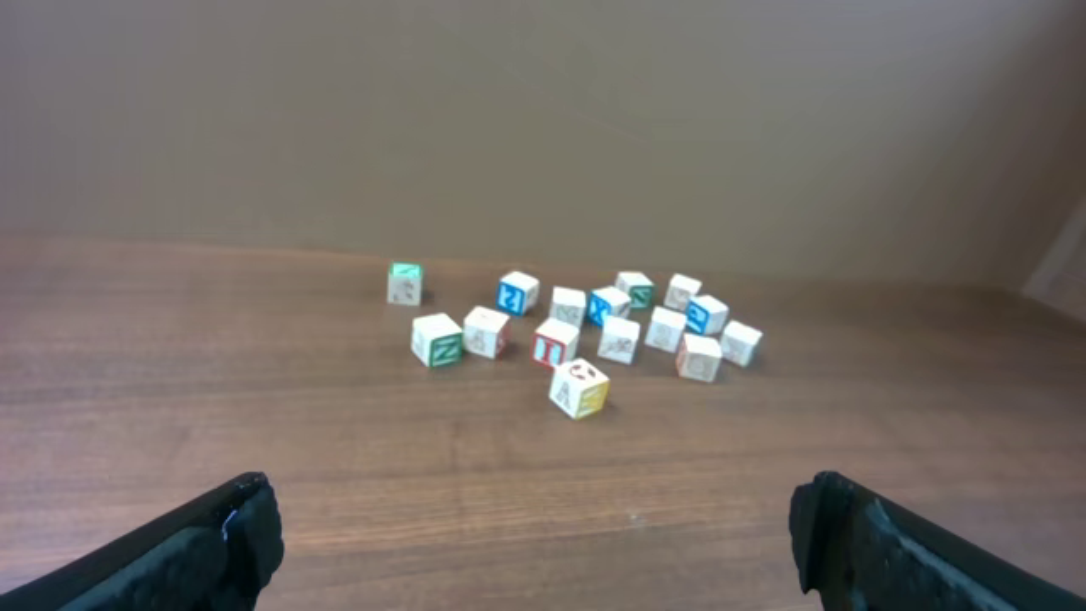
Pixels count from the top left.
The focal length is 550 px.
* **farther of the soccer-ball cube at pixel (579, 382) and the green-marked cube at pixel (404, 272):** green-marked cube
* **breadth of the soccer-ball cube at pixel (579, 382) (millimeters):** 45
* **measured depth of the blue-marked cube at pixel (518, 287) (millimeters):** 527
